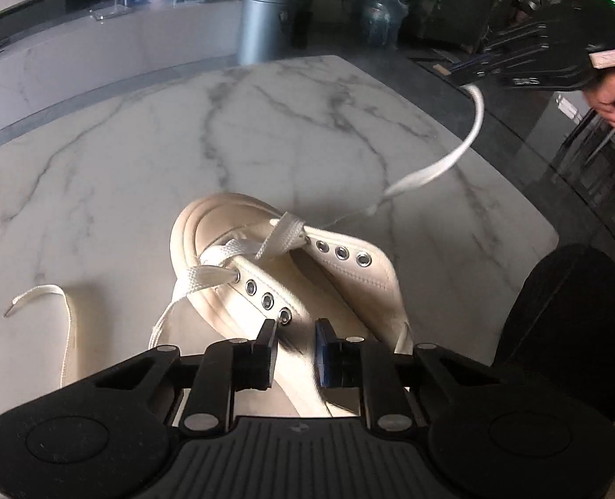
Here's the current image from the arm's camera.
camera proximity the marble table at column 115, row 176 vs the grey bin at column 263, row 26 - the marble table
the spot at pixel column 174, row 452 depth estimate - 0.047 meters
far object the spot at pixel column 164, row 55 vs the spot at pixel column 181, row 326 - the spot at pixel column 164, row 55
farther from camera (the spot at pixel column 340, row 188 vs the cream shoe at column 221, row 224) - the spot at pixel column 340, row 188
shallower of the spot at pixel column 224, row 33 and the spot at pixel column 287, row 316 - the spot at pixel column 287, row 316
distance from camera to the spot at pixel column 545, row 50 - 0.162 meters
